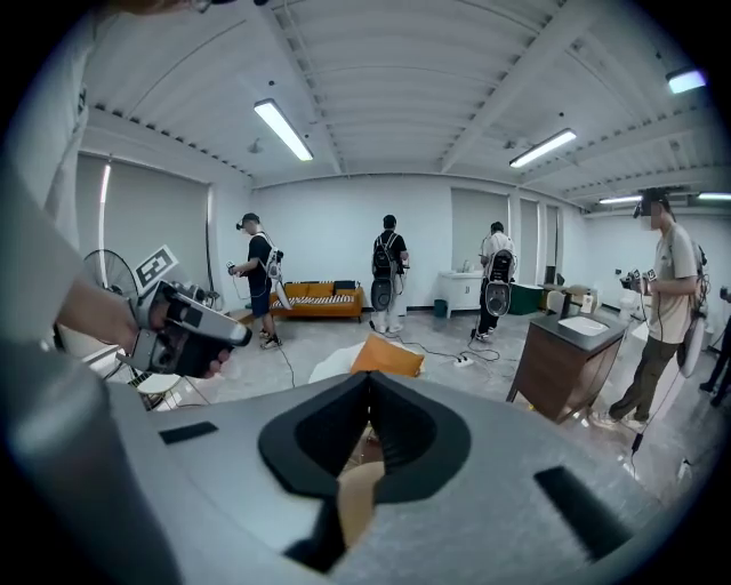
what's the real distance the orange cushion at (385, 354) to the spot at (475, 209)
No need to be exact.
Close to 369 centimetres.
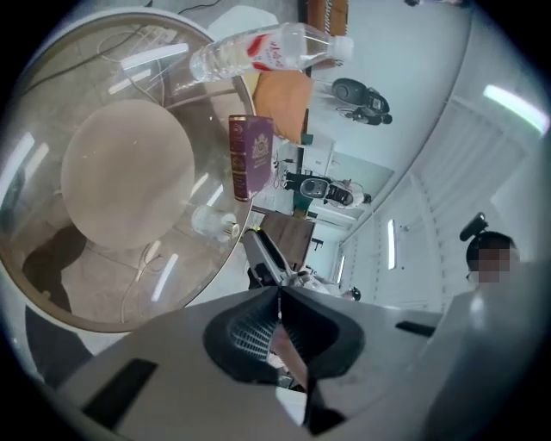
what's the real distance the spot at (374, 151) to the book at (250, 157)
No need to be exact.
Close to 357 centimetres.
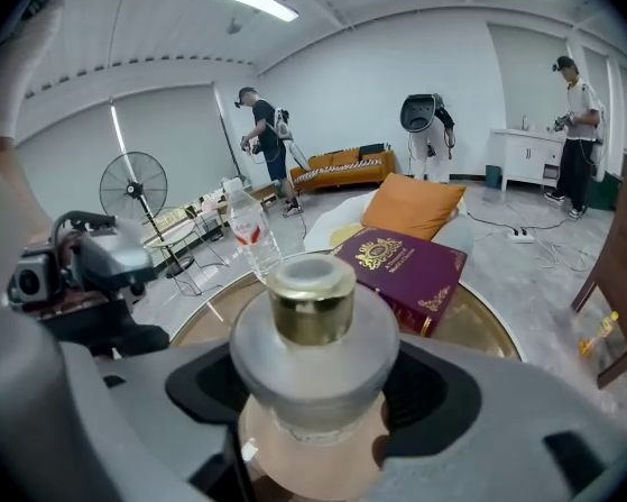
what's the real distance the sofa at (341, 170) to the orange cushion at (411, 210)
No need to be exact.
Close to 217 centimetres.
